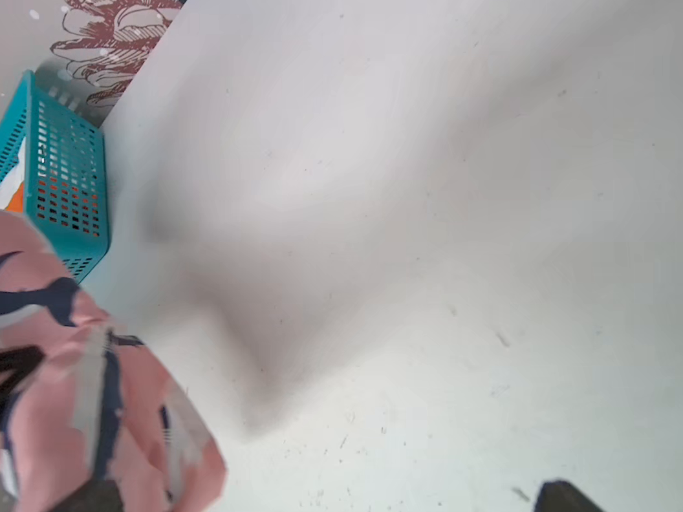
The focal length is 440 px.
[request] Work out how far point (156, 83) is from the camera's viewpoint. Roughly is fine.
[reply] 529 millimetres
[request] Work out how far point (393, 18) is from the camera's viewpoint. Roughly is fine.
[reply] 312 millimetres
[request] Work out how far point (147, 511) is from the camera's viewpoint. Roughly is fine.
[reply] 202 millimetres
[request] Work out how far point (202, 333) is from the camera's viewpoint. Roughly is fine.
[reply] 391 millimetres
[request] Work out how far point (173, 325) is from the camera's viewpoint. Roughly is fine.
[reply] 421 millimetres
[request] Work out how far point (104, 215) is from the camera's viewpoint. Roughly is fine.
[reply] 550 millimetres
[request] Say how far point (104, 215) is from point (147, 511). Roughly is fine.
[reply] 440 millimetres
[request] Determine whether point (316, 200) is positioned at a distance of less than 100 millimetres from the camera. Answer yes or no.
[reply] no
